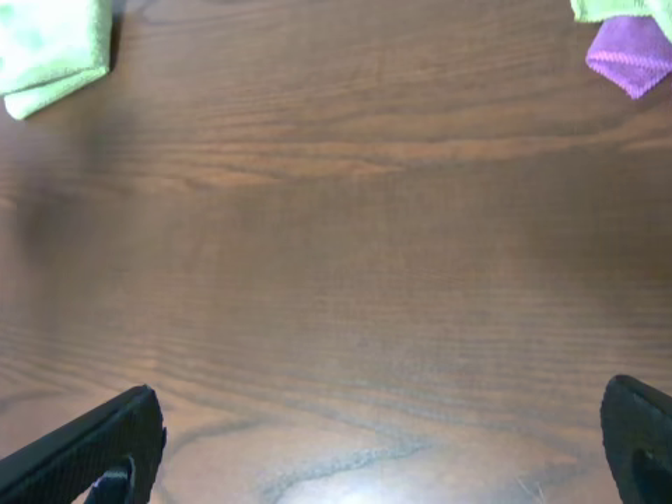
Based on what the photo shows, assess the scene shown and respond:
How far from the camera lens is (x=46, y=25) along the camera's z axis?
0.549 metres

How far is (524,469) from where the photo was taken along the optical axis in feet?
0.755

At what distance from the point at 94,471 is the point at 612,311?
0.247 metres

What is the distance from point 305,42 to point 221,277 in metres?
0.225

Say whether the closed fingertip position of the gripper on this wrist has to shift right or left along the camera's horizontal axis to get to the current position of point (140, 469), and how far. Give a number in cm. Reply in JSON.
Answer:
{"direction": "left", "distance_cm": 4.6}

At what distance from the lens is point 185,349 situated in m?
0.355

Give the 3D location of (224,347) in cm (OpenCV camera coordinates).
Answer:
(-8.1, 7.0, 34.0)

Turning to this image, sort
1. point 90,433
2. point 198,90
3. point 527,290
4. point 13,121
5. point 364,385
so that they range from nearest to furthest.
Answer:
point 90,433 → point 527,290 → point 364,385 → point 198,90 → point 13,121

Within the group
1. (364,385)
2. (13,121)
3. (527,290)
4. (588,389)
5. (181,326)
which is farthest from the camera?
(13,121)

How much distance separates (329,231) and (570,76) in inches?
7.72

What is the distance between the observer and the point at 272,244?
1.156 ft

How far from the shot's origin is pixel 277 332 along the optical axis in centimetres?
32.4

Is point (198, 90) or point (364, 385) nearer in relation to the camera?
point (364, 385)

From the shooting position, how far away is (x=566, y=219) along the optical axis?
262 millimetres

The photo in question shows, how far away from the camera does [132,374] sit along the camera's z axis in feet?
1.211

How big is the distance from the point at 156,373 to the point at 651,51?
40.4 cm

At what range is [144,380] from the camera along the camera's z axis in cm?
36.3

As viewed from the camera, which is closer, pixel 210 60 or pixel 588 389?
pixel 588 389

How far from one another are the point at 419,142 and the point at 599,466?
0.228m

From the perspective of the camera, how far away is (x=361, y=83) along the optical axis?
36.8 centimetres

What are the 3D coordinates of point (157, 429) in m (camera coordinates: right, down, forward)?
(-0.038, 0.038, 0.100)

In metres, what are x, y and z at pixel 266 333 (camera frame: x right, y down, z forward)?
(-0.048, 0.058, 0.328)

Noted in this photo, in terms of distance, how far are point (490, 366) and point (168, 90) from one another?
41.3cm

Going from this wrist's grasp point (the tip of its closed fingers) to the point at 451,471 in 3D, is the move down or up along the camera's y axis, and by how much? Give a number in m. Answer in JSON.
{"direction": "down", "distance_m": 0.086}

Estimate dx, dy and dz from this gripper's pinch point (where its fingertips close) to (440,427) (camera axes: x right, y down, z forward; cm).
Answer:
(5.3, 6.6, 16.1)

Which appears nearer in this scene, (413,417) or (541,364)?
(541,364)

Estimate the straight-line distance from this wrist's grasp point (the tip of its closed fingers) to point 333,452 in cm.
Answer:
20.4
